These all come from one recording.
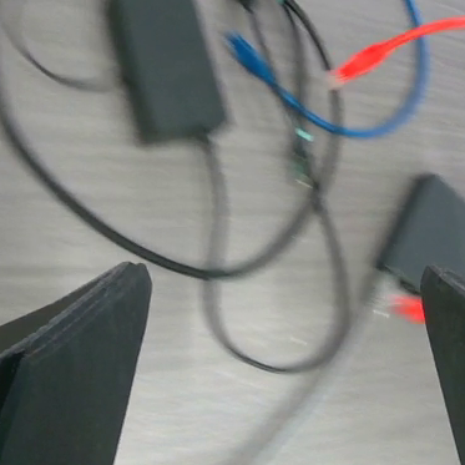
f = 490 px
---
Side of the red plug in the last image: right.
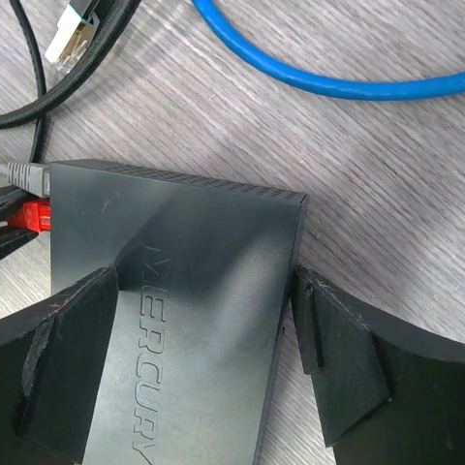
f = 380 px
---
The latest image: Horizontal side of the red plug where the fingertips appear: right
